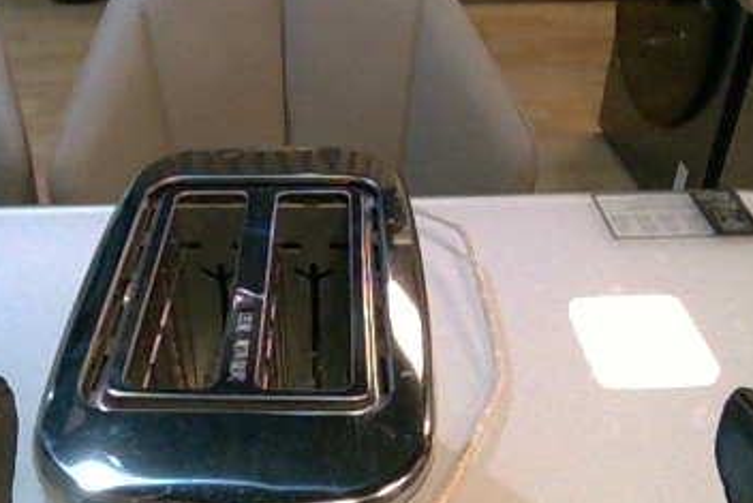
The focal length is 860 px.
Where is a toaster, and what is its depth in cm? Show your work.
Position in the image: (242, 407)
Edges: (35, 436), (437, 436)
Apparent span = 437 − 35 = 402 px
True span ≈ 14.5 cm
Distance from the camera = focal length × true span ÷ apparent span = 860 × 14.5 ÷ 402 = 31.0 cm
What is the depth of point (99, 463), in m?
0.29
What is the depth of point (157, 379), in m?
0.36
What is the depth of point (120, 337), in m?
0.35
